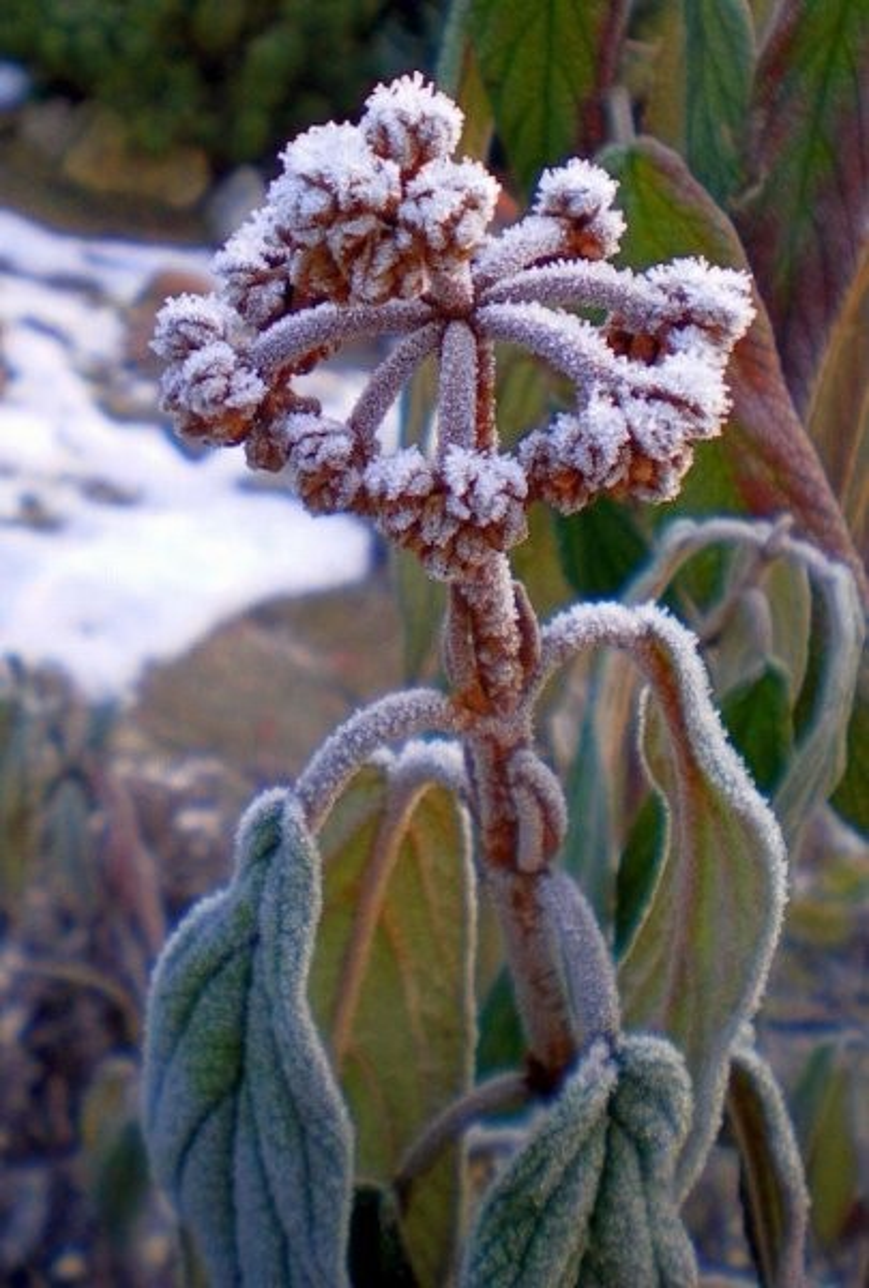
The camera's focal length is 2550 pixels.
<question>what depth is the point at (x=831, y=275) at
Measure in centimetres.</question>
<answer>30cm</answer>
<question>What's the straight distance from the green leaf located at (x=702, y=885) over to the point at (x=756, y=144)? Measure in centimetres.</question>
<answer>9cm</answer>
<question>Which is farther out, the point at (x=573, y=250) or the point at (x=756, y=144)?</question>
<answer>The point at (x=756, y=144)</answer>
<question>how far away is the green leaf located at (x=702, y=885) from the camera in this shot
Measure in centimetres.</question>
<answer>28cm</answer>
<question>Let me check the distance from the point at (x=822, y=159) to the point at (x=573, y=250). Measure in centimetres.</question>
<answer>7cm</answer>
